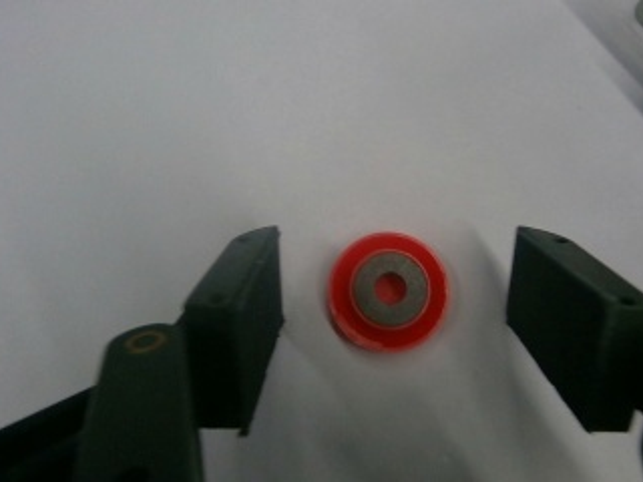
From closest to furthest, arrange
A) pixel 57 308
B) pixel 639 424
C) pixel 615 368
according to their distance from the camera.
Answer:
1. pixel 615 368
2. pixel 639 424
3. pixel 57 308

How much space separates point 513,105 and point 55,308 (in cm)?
13.8

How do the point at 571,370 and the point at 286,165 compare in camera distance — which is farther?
the point at 286,165

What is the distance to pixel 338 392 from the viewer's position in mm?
107

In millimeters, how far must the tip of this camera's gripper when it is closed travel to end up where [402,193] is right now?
21

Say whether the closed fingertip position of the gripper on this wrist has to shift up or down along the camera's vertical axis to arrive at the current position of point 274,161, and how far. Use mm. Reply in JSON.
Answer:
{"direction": "up", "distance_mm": 29}

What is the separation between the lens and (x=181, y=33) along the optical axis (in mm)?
139

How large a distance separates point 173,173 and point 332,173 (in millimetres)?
45

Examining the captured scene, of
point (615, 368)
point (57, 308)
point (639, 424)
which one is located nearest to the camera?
point (615, 368)

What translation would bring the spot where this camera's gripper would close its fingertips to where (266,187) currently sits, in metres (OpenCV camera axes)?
(-0.033, -0.021, 0.012)

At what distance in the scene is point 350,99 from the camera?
0.420 ft

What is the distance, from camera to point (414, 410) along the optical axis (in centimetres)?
10.4

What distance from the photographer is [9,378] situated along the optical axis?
116 millimetres

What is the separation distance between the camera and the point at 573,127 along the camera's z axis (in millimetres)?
119

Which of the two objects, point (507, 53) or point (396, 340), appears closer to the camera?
point (396, 340)

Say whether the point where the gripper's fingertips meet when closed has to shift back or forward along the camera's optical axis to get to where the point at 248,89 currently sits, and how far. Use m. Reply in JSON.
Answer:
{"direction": "forward", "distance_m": 0.021}

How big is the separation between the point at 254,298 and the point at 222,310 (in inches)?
0.40

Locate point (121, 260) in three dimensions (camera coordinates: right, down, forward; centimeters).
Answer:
(-5.3, 0.5, 12.1)

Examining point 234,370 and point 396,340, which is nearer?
point 234,370

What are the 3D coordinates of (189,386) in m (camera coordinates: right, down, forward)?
(-0.017, 0.018, 0.057)

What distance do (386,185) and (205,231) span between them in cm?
5.1

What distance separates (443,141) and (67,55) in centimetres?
11.8

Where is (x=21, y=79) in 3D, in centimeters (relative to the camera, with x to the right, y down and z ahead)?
(-9.1, -4.9, 14.0)

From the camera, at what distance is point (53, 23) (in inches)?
5.69

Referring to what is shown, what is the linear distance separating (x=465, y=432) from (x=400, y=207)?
2.31 inches

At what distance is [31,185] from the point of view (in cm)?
13.0

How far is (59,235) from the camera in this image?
125 millimetres
